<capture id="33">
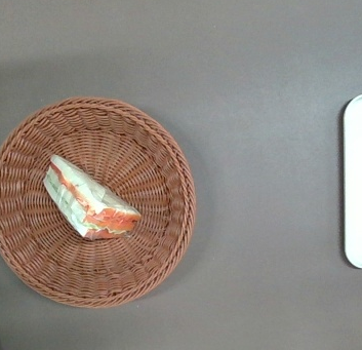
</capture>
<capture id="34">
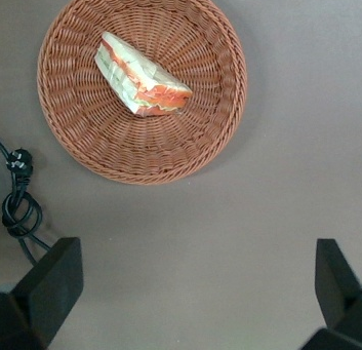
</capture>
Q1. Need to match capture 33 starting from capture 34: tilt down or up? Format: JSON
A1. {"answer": "up"}

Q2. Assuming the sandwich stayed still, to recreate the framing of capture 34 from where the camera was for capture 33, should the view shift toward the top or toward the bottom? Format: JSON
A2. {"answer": "toward the bottom"}

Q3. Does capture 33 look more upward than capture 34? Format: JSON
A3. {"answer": "yes"}

